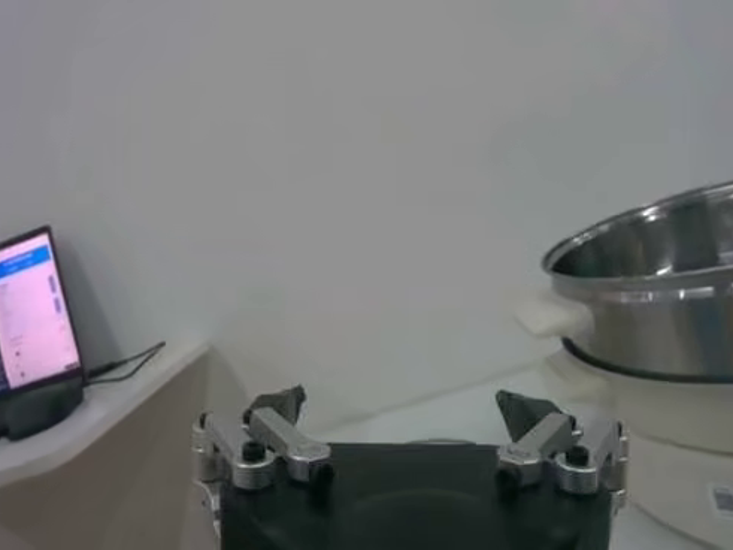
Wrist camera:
estimated depth of the spot at pixel [266, 227] (inches): 30.0
estimated depth of the spot at pixel [729, 81] (inches): 25.2
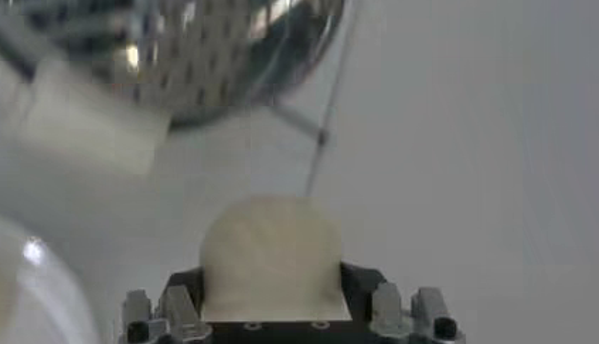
estimated depth of the spot at pixel [172, 339] (inches): 6.0
estimated depth of the spot at pixel [191, 180] (inches): 20.8
